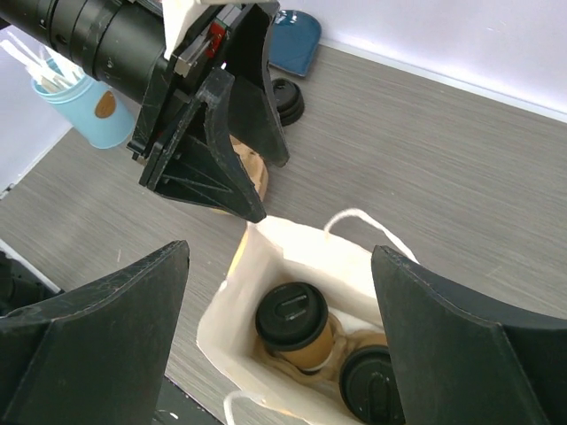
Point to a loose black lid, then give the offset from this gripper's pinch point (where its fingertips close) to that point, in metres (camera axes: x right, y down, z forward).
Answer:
[285, 93], offset (0.004, -0.242, 0.505)

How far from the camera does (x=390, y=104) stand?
666 millimetres

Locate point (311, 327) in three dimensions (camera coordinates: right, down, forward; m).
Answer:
(0.029, 0.127, 0.381)

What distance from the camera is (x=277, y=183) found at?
62.7cm

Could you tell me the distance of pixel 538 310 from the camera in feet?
1.585

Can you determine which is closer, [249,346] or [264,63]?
[264,63]

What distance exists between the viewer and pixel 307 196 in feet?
1.996

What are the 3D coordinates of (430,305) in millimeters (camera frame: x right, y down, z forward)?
(38, 24, 91)

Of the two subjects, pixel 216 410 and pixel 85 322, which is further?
pixel 216 410

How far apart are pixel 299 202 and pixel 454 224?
253mm

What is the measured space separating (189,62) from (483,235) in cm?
52.7

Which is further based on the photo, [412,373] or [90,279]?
[90,279]

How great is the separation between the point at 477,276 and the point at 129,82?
0.522 m

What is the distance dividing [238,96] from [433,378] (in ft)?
0.703

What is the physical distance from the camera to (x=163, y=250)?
13.0 cm

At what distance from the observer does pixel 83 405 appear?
76 mm

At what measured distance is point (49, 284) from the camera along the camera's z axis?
605 millimetres

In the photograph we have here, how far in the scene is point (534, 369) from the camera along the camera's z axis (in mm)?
55
